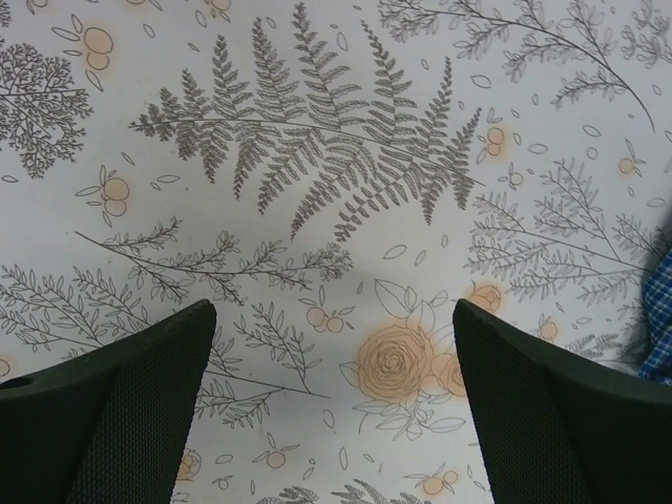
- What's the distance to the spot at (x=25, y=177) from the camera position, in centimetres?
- 16.9 centimetres
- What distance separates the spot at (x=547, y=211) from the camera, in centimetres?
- 21.3 centimetres
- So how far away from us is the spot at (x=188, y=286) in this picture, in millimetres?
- 187 millimetres
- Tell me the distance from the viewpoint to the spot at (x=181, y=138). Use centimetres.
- 17.7 centimetres
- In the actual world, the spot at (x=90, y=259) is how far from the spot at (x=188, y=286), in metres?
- 0.042 metres
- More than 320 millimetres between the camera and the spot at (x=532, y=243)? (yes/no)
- No
